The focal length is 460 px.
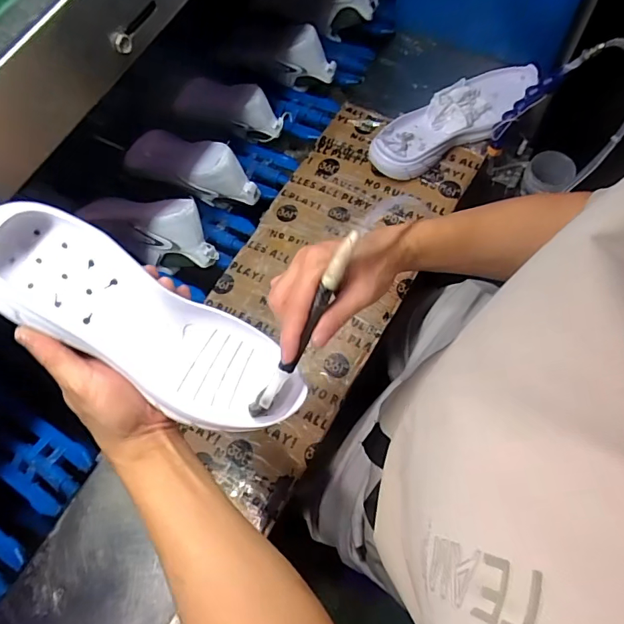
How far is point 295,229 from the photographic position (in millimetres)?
697

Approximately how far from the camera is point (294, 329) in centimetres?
38.4

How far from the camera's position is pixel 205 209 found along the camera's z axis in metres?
0.77

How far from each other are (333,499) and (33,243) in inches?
19.24

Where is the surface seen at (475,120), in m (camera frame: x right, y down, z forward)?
(0.259, -0.303, 0.727)

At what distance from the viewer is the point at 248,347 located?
426mm

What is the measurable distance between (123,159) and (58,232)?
0.47 m

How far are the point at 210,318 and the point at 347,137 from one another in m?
0.47

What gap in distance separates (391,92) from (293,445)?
0.61m

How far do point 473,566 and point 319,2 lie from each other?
3.244ft

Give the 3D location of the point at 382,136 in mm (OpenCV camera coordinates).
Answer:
(107, -267, 699)

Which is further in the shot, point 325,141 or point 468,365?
point 325,141

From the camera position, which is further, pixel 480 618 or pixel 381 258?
pixel 381 258

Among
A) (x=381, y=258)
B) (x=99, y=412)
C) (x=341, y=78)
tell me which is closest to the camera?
(x=99, y=412)

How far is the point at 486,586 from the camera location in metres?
0.20

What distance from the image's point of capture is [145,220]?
680mm

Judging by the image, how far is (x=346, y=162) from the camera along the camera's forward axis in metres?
0.73

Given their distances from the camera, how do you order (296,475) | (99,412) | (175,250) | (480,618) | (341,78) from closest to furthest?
(480,618), (99,412), (296,475), (175,250), (341,78)

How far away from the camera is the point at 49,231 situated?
0.35 m

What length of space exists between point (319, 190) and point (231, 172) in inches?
5.35

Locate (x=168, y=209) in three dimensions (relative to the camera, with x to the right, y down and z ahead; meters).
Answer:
(-0.209, -0.149, 0.669)

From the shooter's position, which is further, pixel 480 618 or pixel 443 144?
pixel 443 144

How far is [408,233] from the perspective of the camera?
0.42 metres
